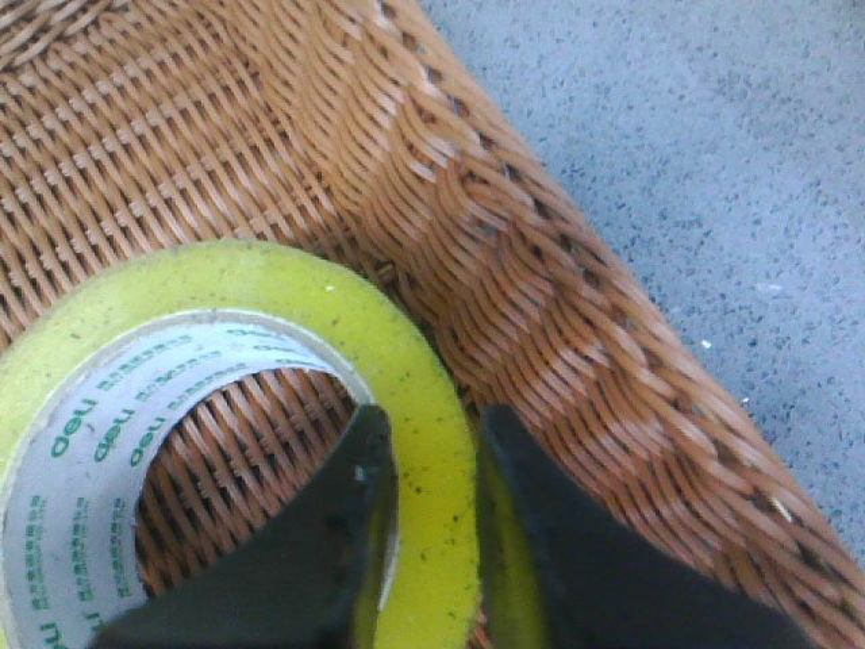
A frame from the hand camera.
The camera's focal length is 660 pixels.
If the photo were mistakenly rotated 180 degrees and then flipped left-to-right, which side of centre would the tape at column 166, row 327 be on, left or right?
Answer:
left
To move the tape at column 166, row 327 away from the middle of the image, do I slide it right or left?
Answer:
left
